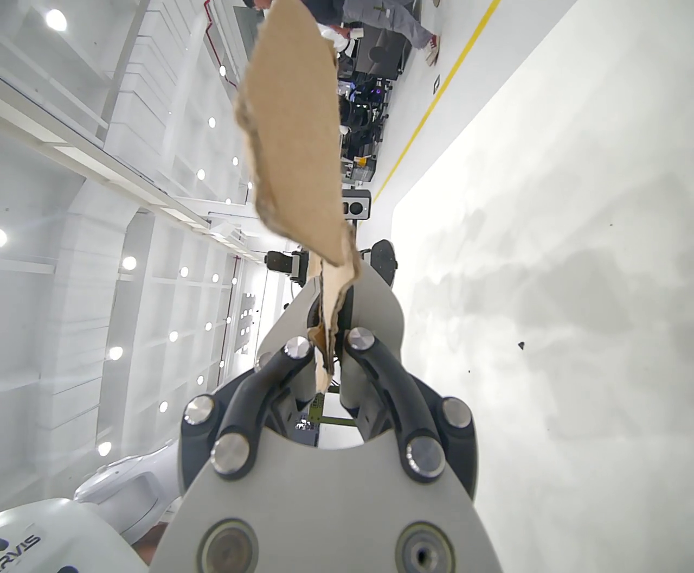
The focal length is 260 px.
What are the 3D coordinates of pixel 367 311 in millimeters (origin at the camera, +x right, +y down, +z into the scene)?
(10, 15, 100)

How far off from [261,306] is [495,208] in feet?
23.185

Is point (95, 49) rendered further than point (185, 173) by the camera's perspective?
No

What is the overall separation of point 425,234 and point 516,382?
0.326 metres

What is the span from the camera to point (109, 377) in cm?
391.0

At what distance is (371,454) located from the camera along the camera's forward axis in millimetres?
58

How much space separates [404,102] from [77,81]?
4211 mm

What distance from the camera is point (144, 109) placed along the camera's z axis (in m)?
3.831

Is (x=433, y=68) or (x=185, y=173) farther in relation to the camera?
(x=185, y=173)

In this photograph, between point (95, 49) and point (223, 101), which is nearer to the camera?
point (95, 49)

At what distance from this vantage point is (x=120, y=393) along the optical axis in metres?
3.865

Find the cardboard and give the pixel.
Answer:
[293, 137]

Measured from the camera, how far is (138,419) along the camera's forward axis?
13.710 feet

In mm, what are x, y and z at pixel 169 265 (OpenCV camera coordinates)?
(-3410, -135, 4977)

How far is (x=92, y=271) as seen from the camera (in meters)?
3.727

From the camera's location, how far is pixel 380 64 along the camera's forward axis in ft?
8.502

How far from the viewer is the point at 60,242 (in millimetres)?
3281

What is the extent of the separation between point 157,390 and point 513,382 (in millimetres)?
6058
